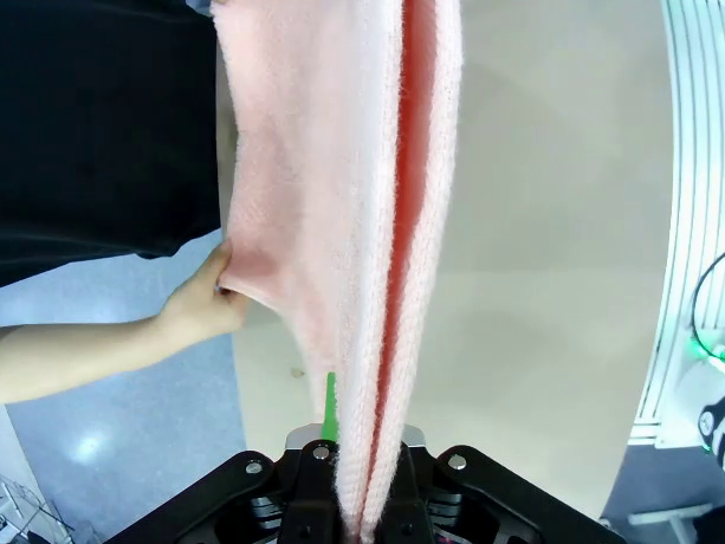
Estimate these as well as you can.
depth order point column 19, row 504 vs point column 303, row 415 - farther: Point column 19, row 504
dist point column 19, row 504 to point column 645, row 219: 451.6 cm
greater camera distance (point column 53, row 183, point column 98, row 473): Point column 98, row 473
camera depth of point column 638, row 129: 42.9 cm
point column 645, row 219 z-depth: 45.1 cm
